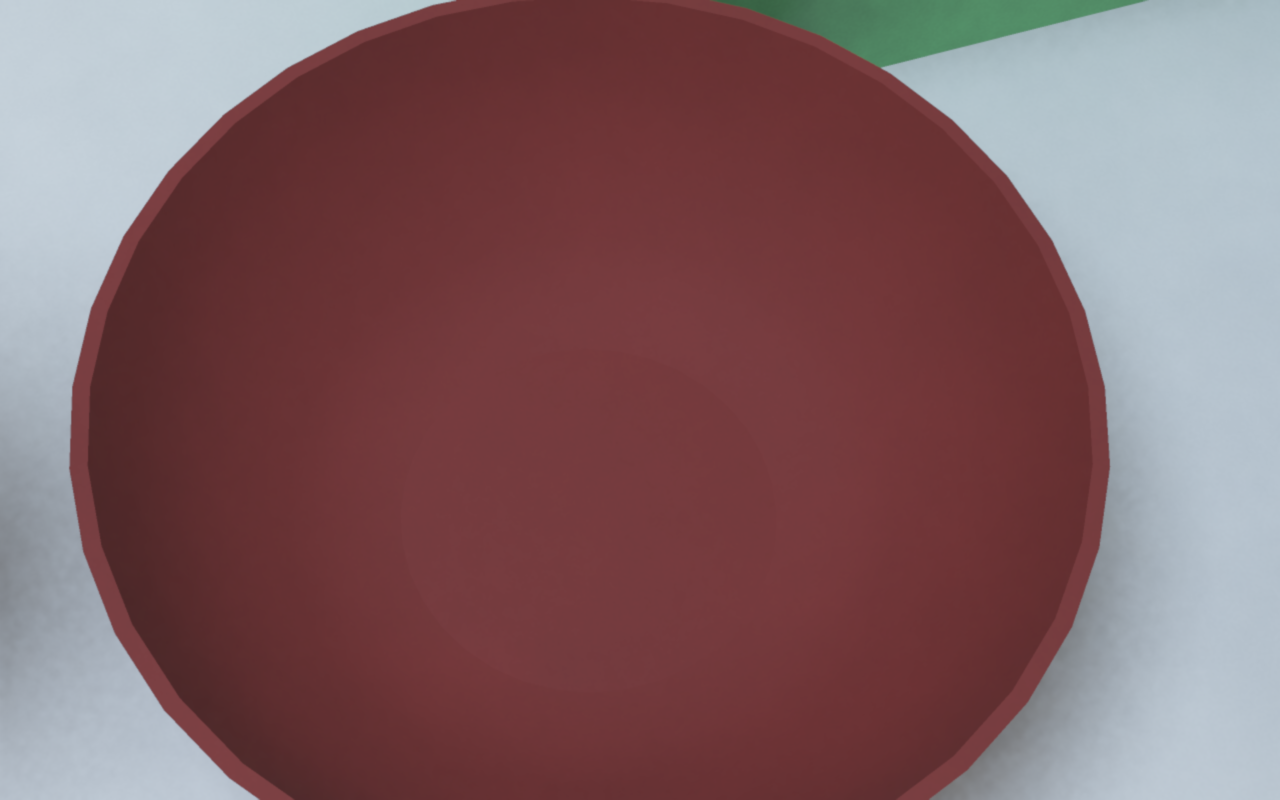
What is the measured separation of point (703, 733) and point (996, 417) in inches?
3.15

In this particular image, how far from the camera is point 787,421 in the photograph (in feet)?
1.22

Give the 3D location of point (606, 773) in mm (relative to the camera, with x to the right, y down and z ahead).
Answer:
(-6, 67, 330)

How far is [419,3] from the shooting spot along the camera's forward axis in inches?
16.72

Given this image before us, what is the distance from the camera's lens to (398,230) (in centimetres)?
36.9

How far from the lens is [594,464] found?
367 mm

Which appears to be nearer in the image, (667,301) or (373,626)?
(373,626)

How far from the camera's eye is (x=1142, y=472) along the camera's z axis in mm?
376

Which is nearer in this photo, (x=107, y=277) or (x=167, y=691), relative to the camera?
(x=167, y=691)

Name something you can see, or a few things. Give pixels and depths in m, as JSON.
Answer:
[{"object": "bowl", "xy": [589, 420], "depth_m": 0.371}]

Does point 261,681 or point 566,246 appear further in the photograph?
point 566,246

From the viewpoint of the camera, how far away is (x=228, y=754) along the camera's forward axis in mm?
283

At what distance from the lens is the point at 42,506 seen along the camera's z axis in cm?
36.1

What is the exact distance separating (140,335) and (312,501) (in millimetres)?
48

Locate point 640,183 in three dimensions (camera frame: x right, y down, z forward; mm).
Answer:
(0, -45, 377)

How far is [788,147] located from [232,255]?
111mm

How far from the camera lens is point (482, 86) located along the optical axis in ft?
1.20

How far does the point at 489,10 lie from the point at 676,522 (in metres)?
0.11
